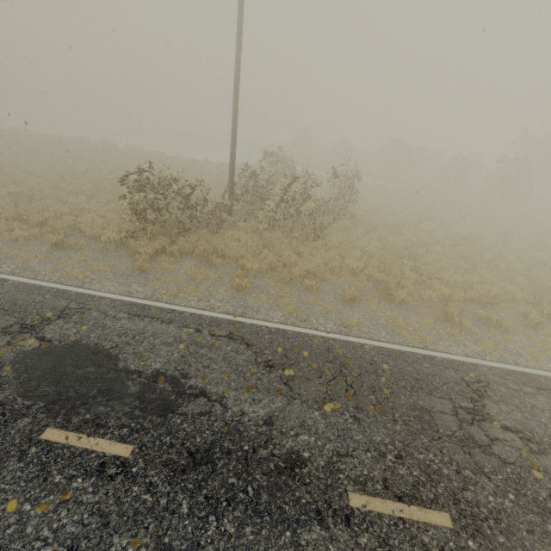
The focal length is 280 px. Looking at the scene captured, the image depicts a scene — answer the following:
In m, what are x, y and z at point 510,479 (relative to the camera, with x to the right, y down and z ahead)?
(3.97, 3.46, 4.66)

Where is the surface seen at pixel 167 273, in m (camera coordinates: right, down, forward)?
(-3.61, -0.07, 9.20)

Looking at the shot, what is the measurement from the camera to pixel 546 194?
25.5 m

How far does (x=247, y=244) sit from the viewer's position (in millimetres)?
11383

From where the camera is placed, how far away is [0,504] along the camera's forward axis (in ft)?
12.2

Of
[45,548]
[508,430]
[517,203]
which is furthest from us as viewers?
[517,203]

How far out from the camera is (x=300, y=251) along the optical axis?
37.7ft

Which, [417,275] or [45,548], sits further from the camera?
[417,275]

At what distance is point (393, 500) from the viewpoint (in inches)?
166

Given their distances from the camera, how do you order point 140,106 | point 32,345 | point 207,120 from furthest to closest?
1. point 140,106
2. point 207,120
3. point 32,345

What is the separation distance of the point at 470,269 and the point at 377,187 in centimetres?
1237

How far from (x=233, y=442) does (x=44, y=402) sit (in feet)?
11.4

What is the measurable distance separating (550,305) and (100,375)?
14.0 metres

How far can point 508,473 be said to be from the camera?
15.5 feet

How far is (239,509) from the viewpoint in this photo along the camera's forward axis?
3941 mm

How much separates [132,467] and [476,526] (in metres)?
5.22

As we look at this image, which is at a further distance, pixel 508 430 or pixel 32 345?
pixel 32 345

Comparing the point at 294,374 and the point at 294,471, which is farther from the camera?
the point at 294,374

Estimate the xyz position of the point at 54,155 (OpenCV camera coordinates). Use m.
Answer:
(-15.77, -8.58, 19.67)

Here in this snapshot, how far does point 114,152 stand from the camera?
22578 millimetres
